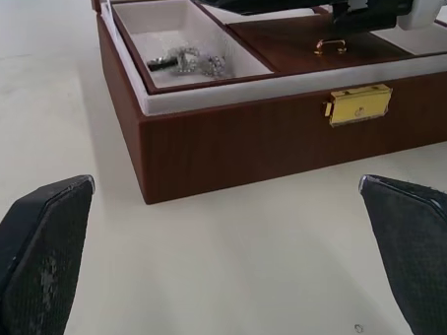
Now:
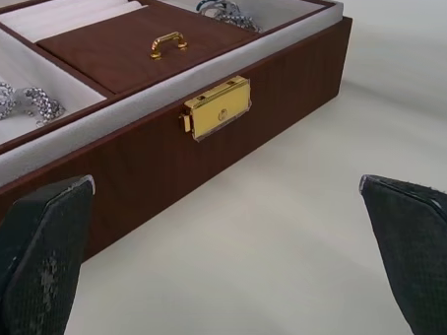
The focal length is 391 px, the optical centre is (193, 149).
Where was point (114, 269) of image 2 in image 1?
[239, 202]
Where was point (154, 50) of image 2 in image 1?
[318, 48]
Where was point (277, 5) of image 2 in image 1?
[442, 36]
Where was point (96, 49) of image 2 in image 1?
[272, 38]
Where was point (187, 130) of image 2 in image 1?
[326, 115]
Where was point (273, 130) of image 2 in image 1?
[402, 144]
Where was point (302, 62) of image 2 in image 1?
out of view
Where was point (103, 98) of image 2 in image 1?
[270, 72]
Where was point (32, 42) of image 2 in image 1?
[223, 24]
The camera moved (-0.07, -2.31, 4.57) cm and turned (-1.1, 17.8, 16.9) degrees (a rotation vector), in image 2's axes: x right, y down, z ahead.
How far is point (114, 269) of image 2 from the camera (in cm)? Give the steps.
Same point in image 1: (239, 202)
Lens distortion: small
Corrected for the turn = (239, 202) rotated by (1.1, -17.8, -16.9) degrees = (131, 197)
Shift in y = 197 - 269 = -72 px
Pixels from centre = 197 - 149 = 48 px
Depth = (focal length · move down - pixels from centre · move ahead) / shift = (391 · (-2.31) - 48 · 4.57) / (-72) = (-903.21 - 219.36) / (-72) = -1122.57 / (-72) = 15.6 cm
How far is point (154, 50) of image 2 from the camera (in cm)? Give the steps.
Same point in image 1: (318, 48)
Lens distortion: small
Corrected for the turn = (318, 48) rotated by (1.1, -17.8, -16.9) degrees = (160, 30)
Shift in y = 30 - 50 = -20 px
Pixels from centre = 30 - 149 = -119 px
Depth = (focal length · move down - pixels from centre · move ahead) / shift = (391 · (-2.31) - (-119) · 4.57) / (-20) = (-903.21 - (-543.83)) / (-20) = -359.38 / (-20) = 18.0 cm
